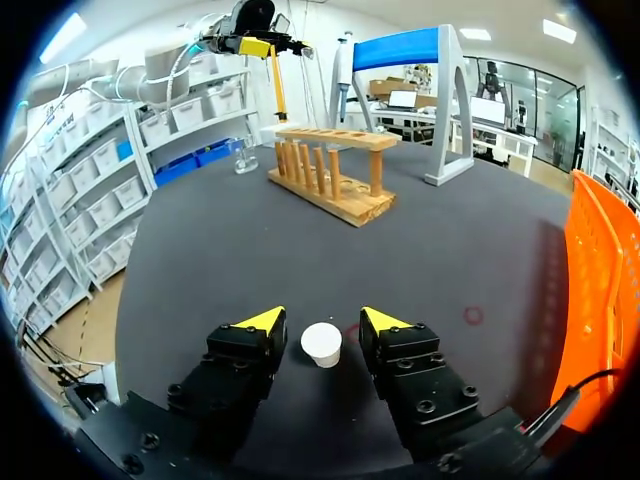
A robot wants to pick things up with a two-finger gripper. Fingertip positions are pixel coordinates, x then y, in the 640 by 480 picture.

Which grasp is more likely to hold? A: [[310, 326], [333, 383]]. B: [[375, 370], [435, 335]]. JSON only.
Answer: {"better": "A", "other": "misses"}

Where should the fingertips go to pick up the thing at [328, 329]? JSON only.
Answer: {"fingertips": [[291, 362], [359, 339]]}

